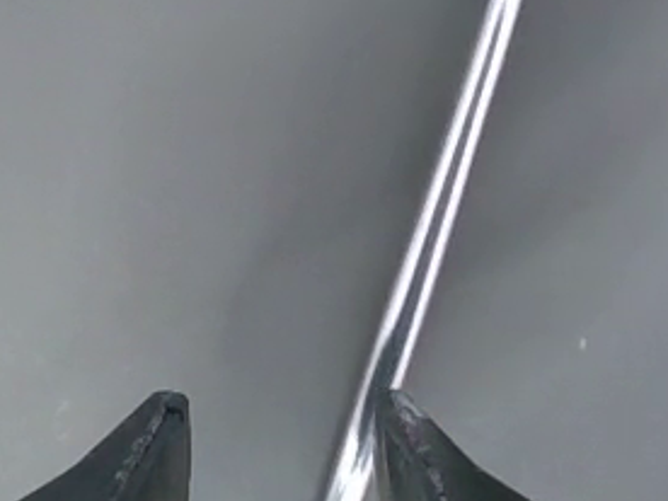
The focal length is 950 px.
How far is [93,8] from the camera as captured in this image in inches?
6.40

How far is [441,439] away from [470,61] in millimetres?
73

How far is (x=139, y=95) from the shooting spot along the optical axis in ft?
0.541

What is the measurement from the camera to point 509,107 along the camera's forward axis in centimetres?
16.7

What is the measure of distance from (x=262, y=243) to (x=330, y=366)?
26 mm

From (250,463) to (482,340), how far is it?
0.049 meters

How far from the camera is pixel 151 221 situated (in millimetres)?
168

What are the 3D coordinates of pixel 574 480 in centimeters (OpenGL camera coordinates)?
(4.5, -4.3, -17.7)

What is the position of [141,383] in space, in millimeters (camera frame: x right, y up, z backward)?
(-36, -25, -172)

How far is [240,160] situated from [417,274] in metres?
0.037

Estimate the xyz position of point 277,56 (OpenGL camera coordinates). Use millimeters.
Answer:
(-10, 33, -165)

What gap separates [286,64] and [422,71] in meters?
0.023

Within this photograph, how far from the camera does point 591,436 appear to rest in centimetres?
17.6

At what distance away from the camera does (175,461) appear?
0.126 m

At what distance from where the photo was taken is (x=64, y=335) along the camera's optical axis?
170 mm

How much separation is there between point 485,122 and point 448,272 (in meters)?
0.027

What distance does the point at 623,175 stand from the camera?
0.169m

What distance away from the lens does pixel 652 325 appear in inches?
6.83
